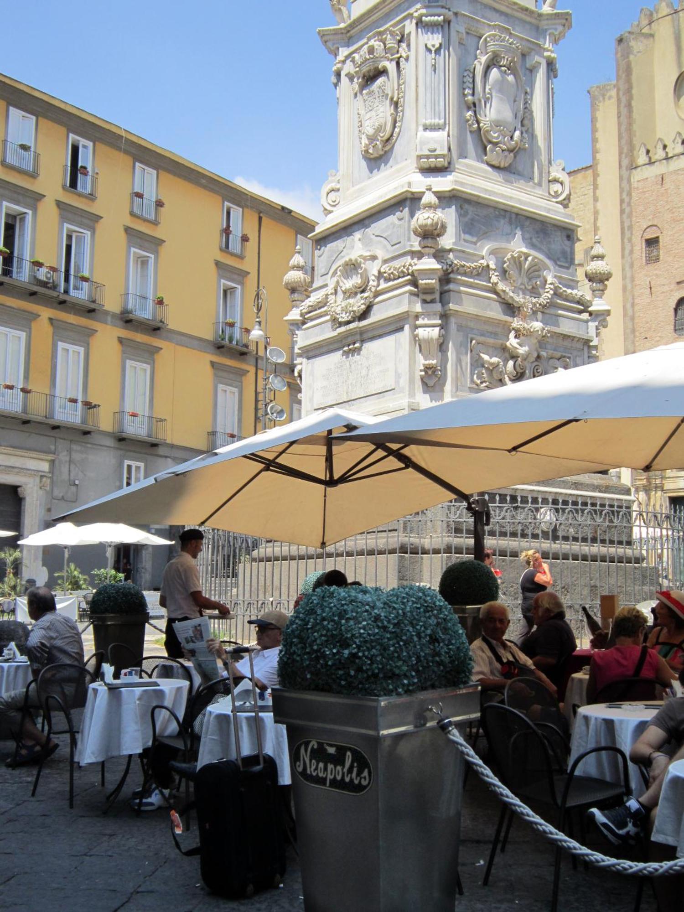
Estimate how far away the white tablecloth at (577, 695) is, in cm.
642.2
